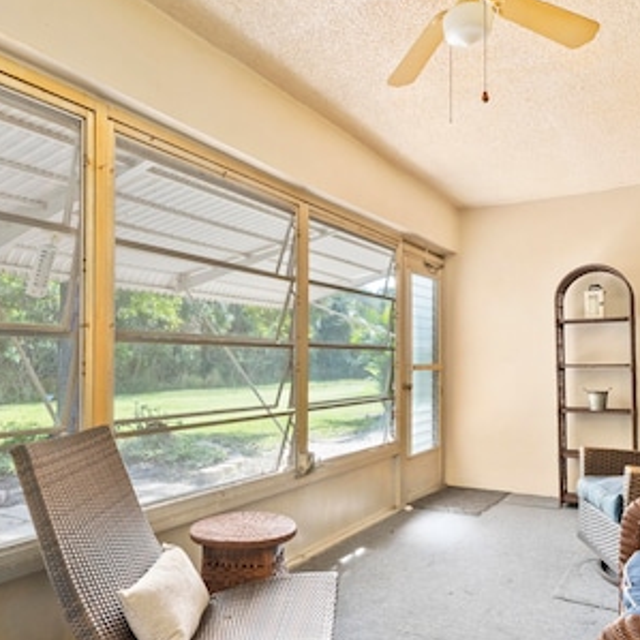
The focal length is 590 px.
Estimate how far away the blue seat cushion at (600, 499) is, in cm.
310.4
